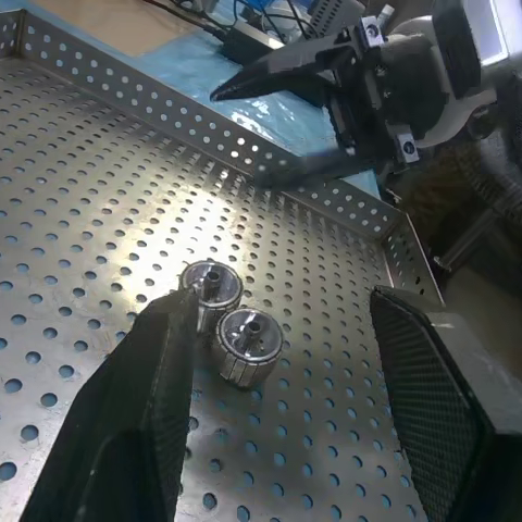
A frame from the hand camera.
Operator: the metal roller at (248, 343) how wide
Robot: 3.3 centimeters
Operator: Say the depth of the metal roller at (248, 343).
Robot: 21.3 centimeters
